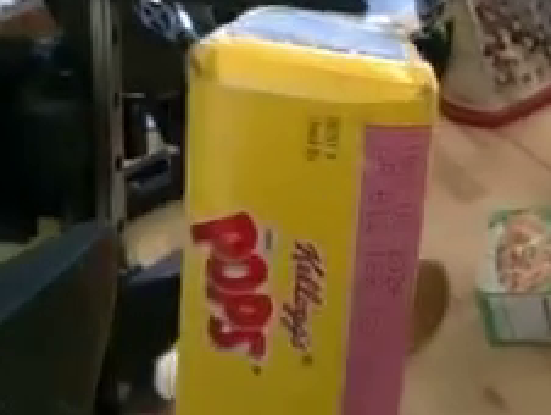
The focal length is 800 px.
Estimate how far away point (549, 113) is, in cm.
65.9
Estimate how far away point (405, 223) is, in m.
0.12
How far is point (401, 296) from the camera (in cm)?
12.5
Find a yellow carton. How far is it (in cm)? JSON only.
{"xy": [313, 93], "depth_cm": 11.5}
